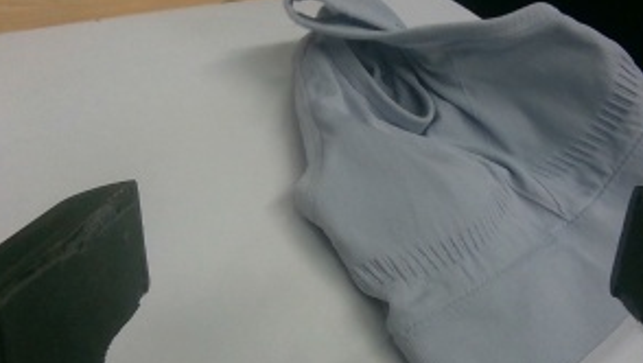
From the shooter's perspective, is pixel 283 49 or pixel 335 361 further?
pixel 283 49

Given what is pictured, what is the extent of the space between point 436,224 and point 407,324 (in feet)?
0.201

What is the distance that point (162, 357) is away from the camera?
199 mm

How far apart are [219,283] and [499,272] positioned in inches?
5.77

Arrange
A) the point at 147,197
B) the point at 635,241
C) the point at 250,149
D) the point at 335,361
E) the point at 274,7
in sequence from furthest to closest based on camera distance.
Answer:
the point at 274,7
the point at 250,149
the point at 147,197
the point at 335,361
the point at 635,241

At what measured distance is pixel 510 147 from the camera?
1.050ft

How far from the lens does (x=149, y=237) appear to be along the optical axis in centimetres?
24.0

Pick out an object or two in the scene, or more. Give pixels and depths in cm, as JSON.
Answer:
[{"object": "garment", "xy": [484, 184], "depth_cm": 28.1}]

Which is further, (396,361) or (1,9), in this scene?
(1,9)

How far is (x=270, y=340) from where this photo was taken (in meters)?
0.216

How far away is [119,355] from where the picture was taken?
196 mm

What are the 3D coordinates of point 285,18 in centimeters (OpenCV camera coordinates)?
(-3.3, -15.0, 43.9)

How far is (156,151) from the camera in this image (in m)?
0.282

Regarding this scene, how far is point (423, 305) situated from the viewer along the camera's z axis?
23.1 centimetres

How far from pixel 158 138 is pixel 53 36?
127mm

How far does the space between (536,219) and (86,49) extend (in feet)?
1.053

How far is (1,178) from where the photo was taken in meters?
0.243

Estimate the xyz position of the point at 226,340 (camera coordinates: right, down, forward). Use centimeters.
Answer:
(-4.2, 7.0, 21.1)
